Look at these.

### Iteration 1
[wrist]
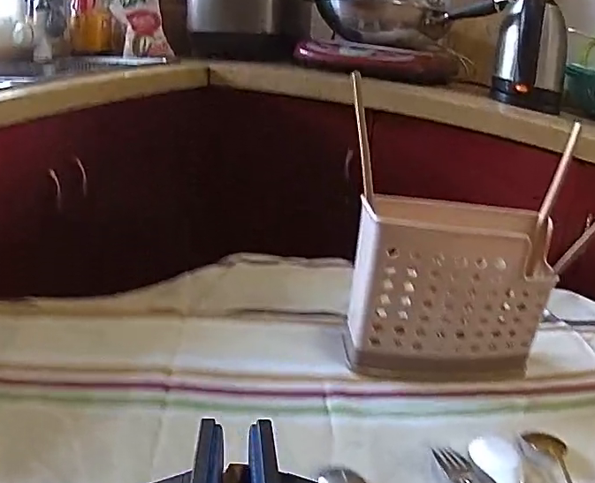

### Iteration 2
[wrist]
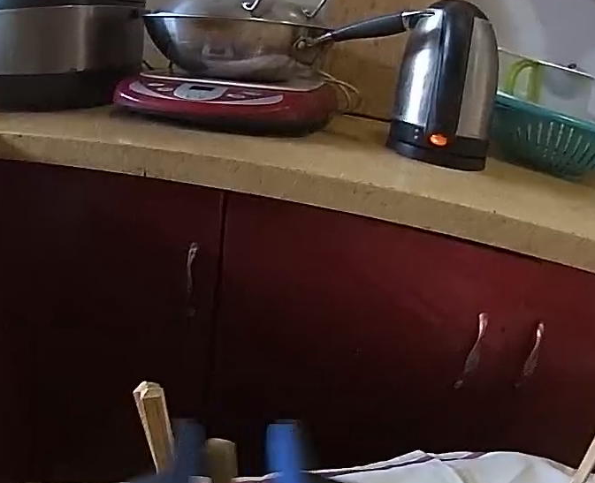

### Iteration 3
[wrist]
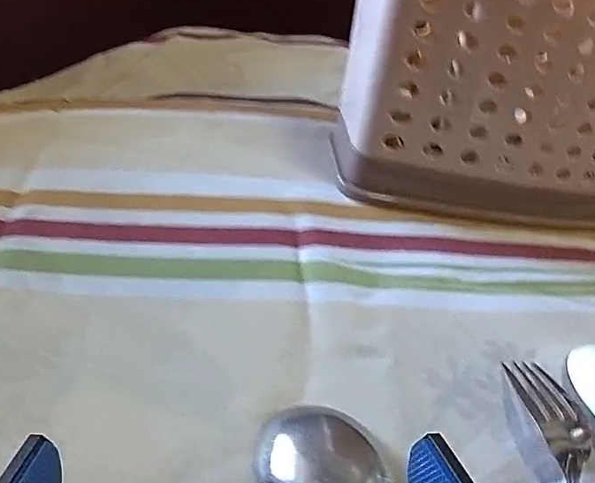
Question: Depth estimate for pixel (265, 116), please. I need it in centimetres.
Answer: 31.1 cm

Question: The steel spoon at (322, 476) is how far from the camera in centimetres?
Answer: 14.5 cm

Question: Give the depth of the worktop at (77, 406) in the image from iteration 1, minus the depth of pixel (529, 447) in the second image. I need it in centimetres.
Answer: -26.8 cm

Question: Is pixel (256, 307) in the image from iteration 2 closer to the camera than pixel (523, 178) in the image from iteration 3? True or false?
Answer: false

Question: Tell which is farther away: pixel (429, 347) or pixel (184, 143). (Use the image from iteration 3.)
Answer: pixel (184, 143)

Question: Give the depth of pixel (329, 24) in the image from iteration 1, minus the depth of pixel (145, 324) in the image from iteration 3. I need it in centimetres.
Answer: 93.7 cm

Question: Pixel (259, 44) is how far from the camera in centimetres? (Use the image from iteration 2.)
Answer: 76.1 cm

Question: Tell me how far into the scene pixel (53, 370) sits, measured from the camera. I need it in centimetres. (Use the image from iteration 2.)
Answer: 79.1 cm

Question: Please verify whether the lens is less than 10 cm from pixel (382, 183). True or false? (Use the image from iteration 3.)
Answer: false

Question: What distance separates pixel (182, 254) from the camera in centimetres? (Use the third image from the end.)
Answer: 111.8 cm

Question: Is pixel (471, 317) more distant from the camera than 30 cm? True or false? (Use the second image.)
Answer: true

